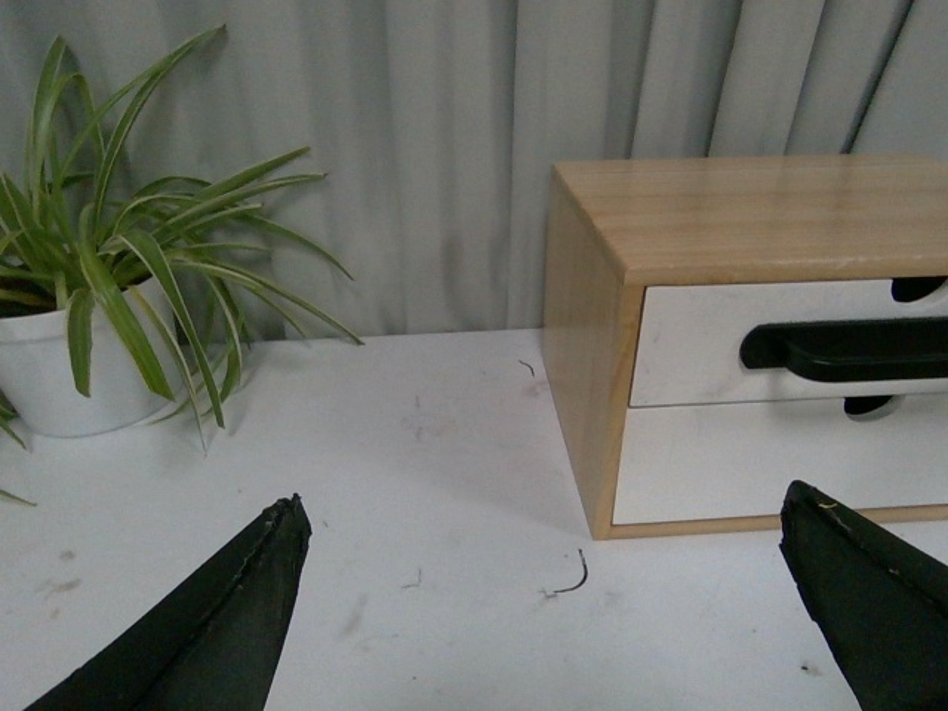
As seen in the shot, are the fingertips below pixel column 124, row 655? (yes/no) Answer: No.
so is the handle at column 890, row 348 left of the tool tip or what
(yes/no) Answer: no
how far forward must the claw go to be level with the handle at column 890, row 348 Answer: The remaining forward travel before the fingers are even with the handle at column 890, row 348 is 205 millimetres.
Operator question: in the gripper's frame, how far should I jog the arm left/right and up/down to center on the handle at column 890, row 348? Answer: In the gripper's own frame, pointing the fingers straight at the handle at column 890, row 348 calls for a shift of 221 millimetres to the right and 84 millimetres down.
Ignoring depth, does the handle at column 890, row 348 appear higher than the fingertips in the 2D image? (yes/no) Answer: Yes.
